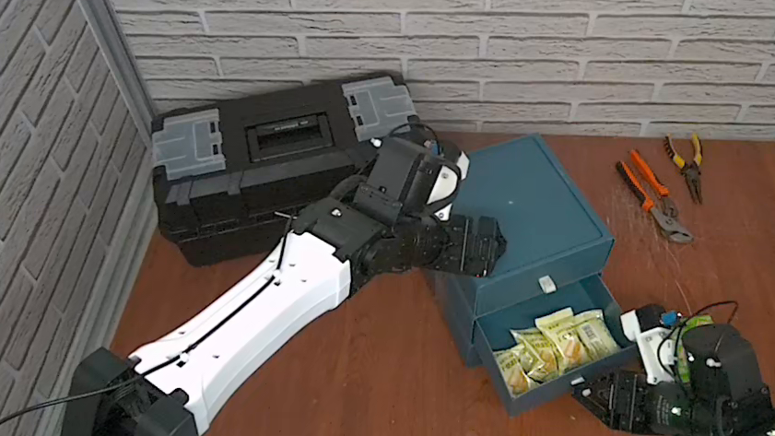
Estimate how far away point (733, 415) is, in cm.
64.8
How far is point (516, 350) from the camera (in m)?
0.852
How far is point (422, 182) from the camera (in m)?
0.651
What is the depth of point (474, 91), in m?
1.191
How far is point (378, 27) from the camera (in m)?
1.091
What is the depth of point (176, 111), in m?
1.031
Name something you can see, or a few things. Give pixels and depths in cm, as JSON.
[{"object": "yellow handled pliers", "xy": [693, 170], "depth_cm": 118.5}, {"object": "black plastic toolbox", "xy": [228, 179], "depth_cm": 93.8}, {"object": "orange handled pliers", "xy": [655, 197], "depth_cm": 114.5}]
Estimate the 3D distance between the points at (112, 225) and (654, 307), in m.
0.889
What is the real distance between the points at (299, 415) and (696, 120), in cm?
86.8
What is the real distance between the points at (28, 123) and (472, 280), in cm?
62.7
